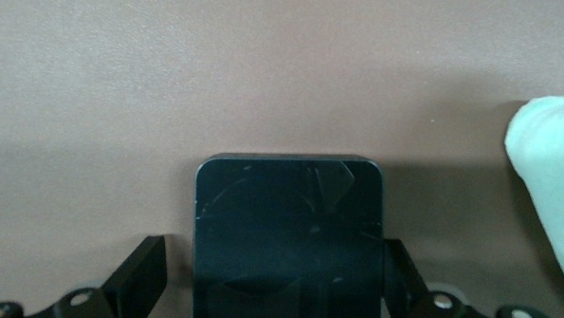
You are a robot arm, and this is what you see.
Tell me how the hand must move, in its own frame, to be at the black phone.
Right 0.2 inches, up 0.8 inches, back 1.2 inches.
